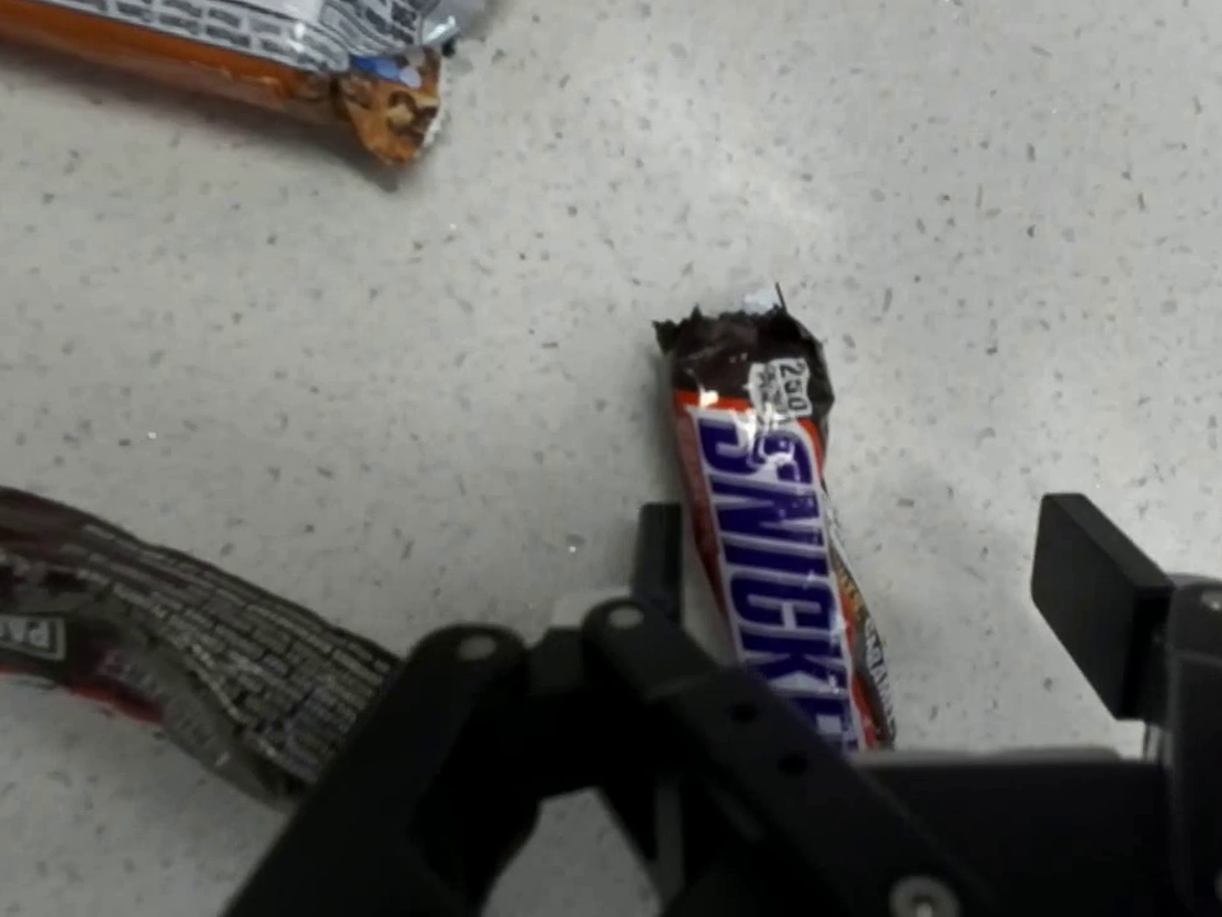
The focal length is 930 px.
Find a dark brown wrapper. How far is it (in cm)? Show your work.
Position in the image: (125, 610)
Edge pixels: (81, 694), (140, 541)
Size in the image = √((140 − 81)² + (694 − 541)²) = 164 px
Actual size ≈ 2.7 cm
Depth = focal length × actual size / size in the image = 930 × 2.7 / 164 = 15.3 cm
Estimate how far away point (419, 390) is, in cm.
17.8
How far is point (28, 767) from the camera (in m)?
0.171
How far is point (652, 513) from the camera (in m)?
0.157
